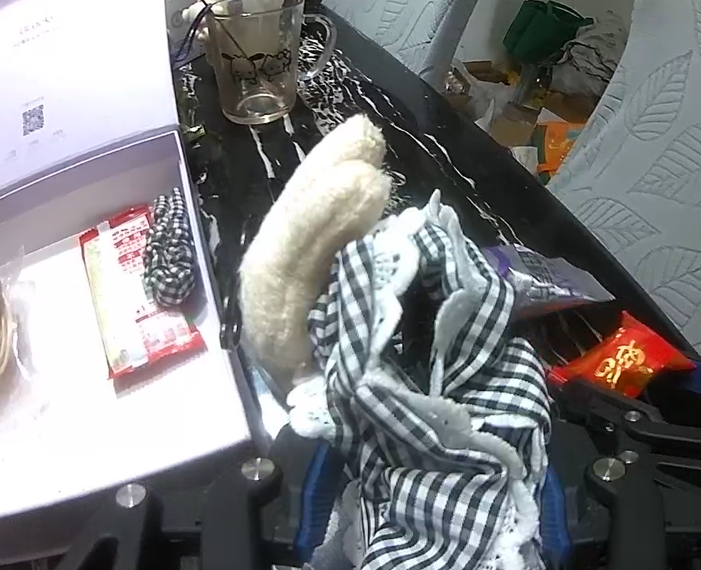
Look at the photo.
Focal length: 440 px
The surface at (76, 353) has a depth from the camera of 9 in.
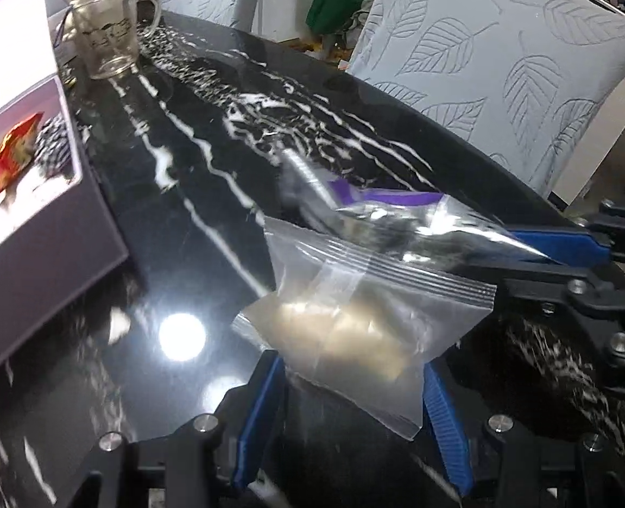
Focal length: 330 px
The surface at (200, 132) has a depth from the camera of 9 in.
